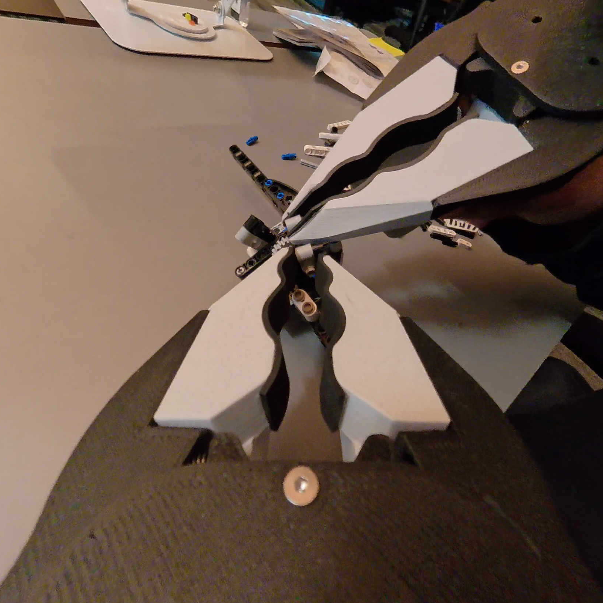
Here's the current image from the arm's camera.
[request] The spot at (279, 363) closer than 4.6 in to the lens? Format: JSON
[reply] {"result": true}
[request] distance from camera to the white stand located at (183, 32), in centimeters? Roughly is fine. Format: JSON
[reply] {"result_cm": 39}
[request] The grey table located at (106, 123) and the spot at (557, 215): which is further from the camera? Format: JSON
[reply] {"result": "grey table located at (106, 123)"}
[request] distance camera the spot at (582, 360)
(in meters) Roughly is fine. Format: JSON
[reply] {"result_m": 0.37}
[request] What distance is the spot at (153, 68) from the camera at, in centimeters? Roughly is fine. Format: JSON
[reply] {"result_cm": 33}
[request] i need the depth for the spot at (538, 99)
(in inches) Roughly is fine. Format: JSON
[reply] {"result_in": 4}
